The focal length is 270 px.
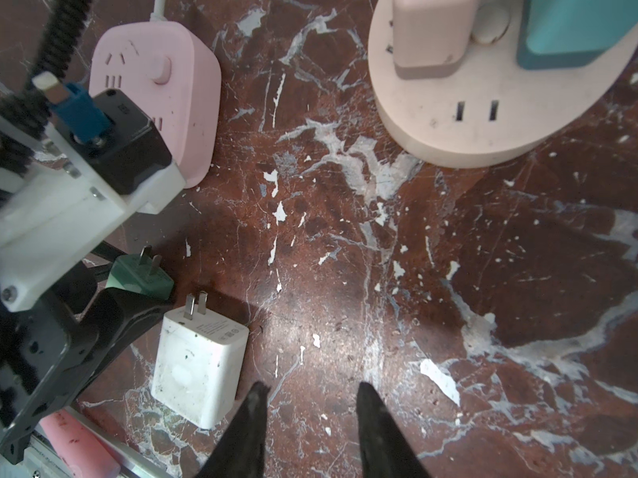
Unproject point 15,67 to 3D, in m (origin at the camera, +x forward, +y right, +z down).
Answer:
(0.270, -0.317, -0.168)

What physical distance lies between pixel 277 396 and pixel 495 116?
19.6 cm

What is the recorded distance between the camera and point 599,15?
81mm

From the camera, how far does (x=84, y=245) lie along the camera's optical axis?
0.116 m

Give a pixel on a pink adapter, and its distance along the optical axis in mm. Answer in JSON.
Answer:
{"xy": [428, 37], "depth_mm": 97}

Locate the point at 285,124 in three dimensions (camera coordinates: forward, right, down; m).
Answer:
(0.178, -0.023, -0.071)

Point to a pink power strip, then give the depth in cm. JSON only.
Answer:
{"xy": [167, 96], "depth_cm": 16.9}

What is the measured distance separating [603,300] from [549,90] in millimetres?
95

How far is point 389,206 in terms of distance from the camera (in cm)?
16.0

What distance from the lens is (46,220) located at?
0.115 m

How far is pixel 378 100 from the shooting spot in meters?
0.135

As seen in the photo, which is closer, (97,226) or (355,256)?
(97,226)

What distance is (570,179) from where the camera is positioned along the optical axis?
0.440 feet

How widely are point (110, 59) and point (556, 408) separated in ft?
1.095

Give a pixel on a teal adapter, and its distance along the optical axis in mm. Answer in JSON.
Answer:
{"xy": [573, 34], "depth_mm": 89}

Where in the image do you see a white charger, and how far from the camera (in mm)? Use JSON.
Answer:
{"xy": [199, 356], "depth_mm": 168}

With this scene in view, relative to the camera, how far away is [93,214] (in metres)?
0.120

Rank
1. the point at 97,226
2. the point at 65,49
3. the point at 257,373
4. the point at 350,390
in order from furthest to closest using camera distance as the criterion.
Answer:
the point at 257,373
the point at 350,390
the point at 97,226
the point at 65,49

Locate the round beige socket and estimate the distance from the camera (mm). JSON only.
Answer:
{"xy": [495, 123], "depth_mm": 117}

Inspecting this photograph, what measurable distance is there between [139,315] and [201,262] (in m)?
0.060

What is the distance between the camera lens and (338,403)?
0.568 ft

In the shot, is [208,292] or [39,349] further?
[208,292]
